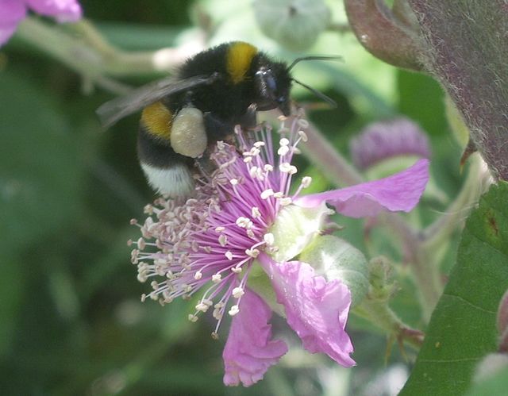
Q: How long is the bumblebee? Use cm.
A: Roughly 1.6 centimeters.
